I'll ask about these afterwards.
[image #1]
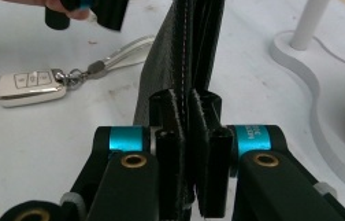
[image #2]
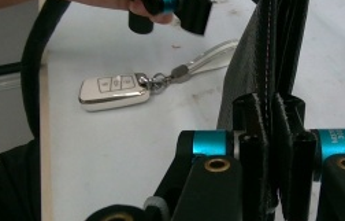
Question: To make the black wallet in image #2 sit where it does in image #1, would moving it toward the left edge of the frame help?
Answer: Yes.

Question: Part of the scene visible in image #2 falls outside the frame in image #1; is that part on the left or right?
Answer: Left.

